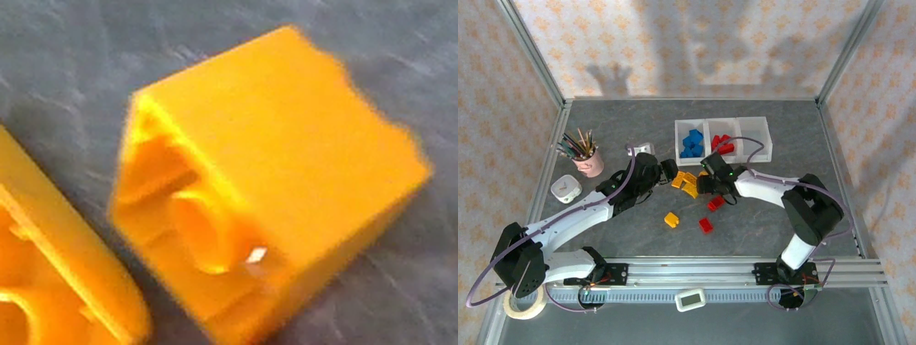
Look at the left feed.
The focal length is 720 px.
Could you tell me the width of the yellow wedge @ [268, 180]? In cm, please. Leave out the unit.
4.1
